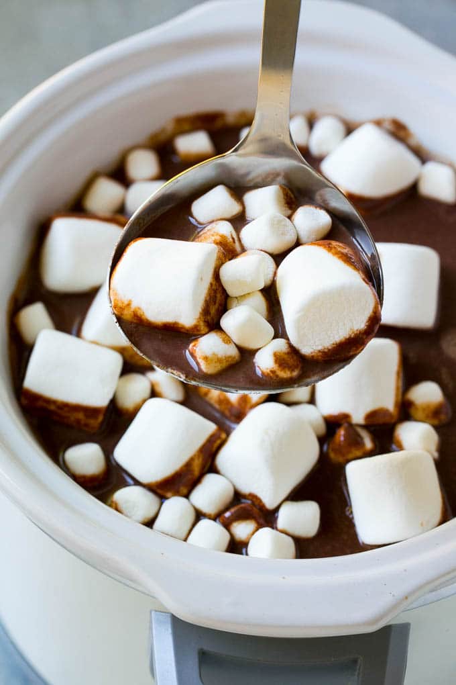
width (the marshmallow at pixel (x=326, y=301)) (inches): 1.2
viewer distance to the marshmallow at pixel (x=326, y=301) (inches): 12.4
